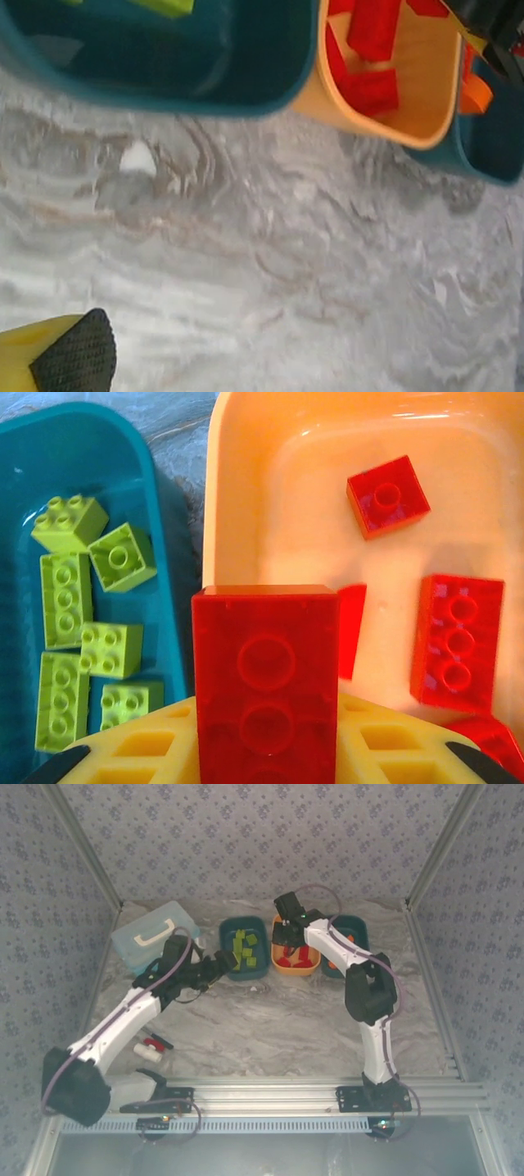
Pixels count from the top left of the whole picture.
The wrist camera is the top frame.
Are the gripper fingertips closer than 0.66 m to the orange brick seen at column 473, row 95? Yes or no?
Yes
